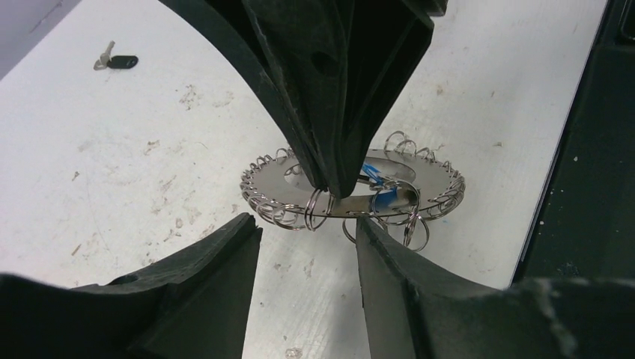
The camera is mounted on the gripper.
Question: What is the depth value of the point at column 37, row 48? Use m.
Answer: 0.496m

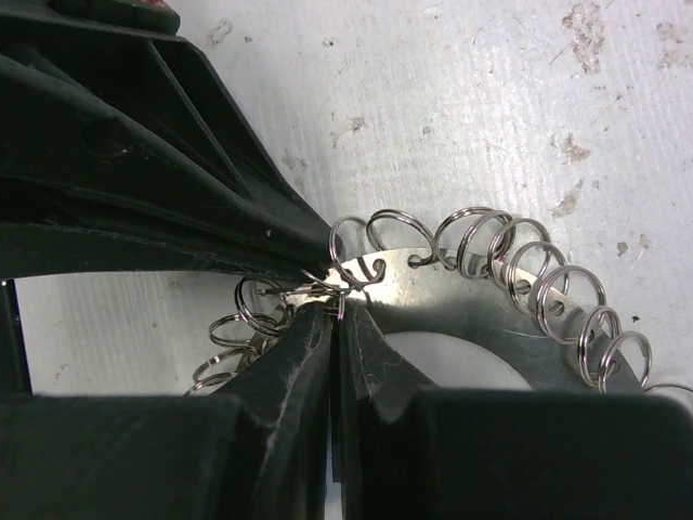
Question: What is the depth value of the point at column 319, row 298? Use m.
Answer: 0.159m

